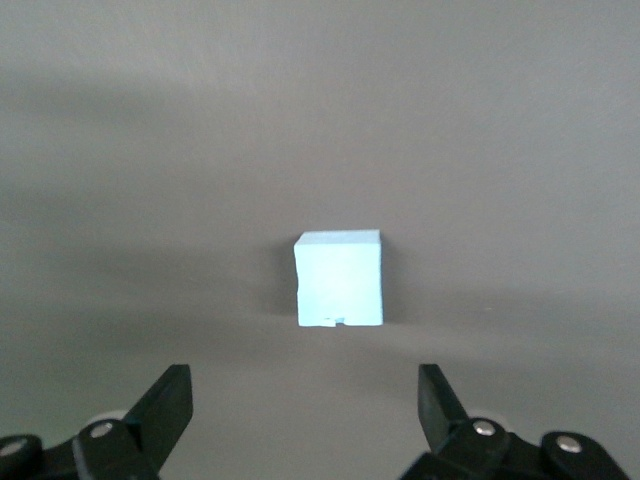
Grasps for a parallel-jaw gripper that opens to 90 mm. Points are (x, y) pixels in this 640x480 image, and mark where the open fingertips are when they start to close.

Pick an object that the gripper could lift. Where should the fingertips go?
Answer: [[288, 277], [391, 273]]

